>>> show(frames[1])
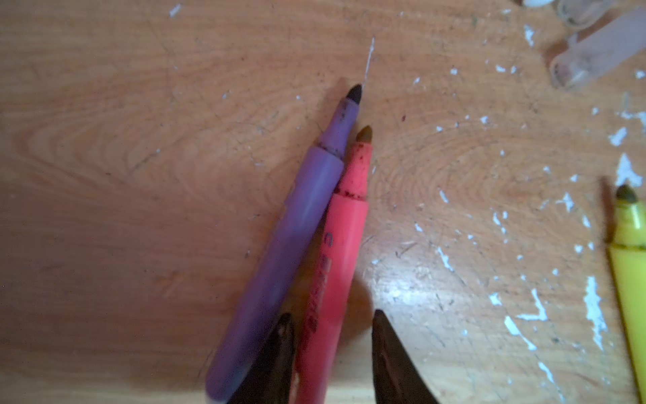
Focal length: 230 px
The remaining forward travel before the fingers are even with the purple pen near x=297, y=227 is 0.3in.
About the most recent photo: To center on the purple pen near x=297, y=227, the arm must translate left.
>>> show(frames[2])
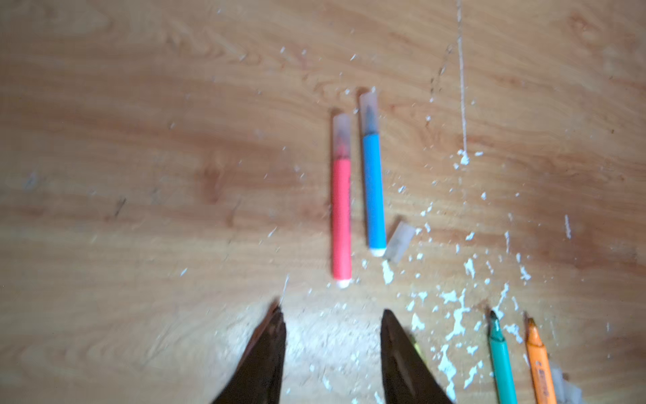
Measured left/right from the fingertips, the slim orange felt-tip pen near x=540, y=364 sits 9.0in right.
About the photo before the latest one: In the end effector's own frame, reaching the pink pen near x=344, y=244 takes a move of 0.3in right, 1.4in up and 0.2in forward.
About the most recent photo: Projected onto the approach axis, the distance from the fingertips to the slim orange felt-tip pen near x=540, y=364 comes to 3.0in.
